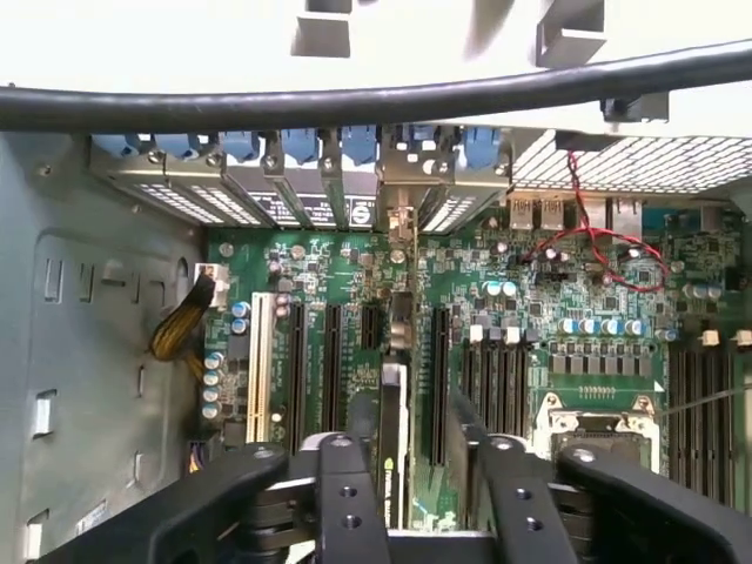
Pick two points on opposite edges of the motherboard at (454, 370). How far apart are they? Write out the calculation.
Physical size: about 31.2 cm
Opposite edges: (203, 388), (735, 350)
Size in the image = sqrt((735 - 203)^2 + (388 - 350)^2) = 533 px
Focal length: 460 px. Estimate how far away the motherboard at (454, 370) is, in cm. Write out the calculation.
Depth = focal length * physical size / size in the image = 460 * 31.2 / 533 = 26.9 cm
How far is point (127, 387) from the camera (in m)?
0.20
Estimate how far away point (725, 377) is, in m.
0.27
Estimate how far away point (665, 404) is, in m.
0.27
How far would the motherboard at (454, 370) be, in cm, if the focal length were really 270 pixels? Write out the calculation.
Depth = focal length * physical size / size in the image = 270 * 31.2 / 533 = 15.8 cm
